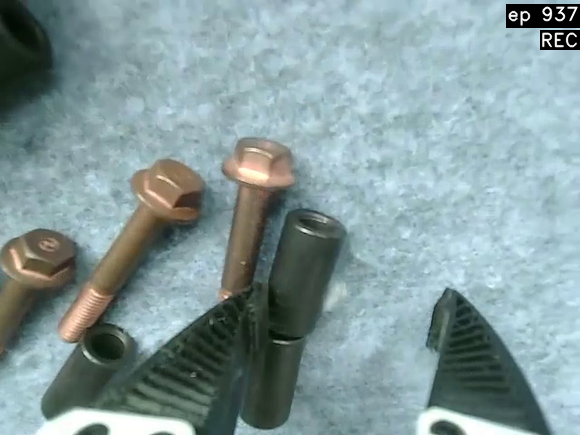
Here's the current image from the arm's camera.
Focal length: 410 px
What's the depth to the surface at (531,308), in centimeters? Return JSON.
{"value_cm": 12.7}
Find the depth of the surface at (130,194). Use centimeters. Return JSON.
{"value_cm": 12.5}
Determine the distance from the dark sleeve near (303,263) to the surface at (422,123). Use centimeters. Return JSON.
{"value_cm": 5.0}
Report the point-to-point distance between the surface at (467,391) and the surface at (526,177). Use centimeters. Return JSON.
{"value_cm": 6.3}
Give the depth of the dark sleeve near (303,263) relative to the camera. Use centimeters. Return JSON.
{"value_cm": 11.2}
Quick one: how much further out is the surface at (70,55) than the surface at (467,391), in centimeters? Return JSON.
{"value_cm": 3.1}
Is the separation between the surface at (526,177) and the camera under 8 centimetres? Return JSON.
{"value": false}
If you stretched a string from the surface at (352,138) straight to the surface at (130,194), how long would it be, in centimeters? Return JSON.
{"value_cm": 6.9}
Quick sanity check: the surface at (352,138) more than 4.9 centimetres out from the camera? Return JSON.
{"value": true}
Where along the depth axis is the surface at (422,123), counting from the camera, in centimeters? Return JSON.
{"value_cm": 11.1}
